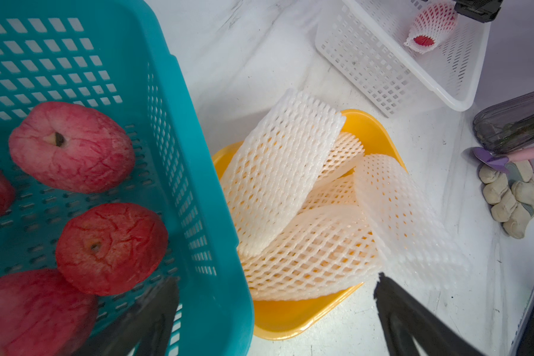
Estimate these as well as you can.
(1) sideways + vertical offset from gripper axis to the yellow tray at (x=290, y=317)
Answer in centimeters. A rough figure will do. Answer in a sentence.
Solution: The alignment correction needed for the yellow tray at (x=290, y=317) in the end effector's frame is 1 cm right and 9 cm down.
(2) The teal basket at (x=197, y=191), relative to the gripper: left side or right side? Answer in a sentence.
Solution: In this image, the teal basket at (x=197, y=191) sits on the gripper's left.
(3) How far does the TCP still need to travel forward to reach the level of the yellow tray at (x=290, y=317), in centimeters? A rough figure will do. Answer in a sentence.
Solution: The yellow tray at (x=290, y=317) lies ahead of the gripper tips, along the gripper axis, by 4 cm.
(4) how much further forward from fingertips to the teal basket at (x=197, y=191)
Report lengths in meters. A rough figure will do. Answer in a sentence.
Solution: The forward offset of the teal basket at (x=197, y=191) from the gripper's fingertips along the tool axis is 0.05 m.
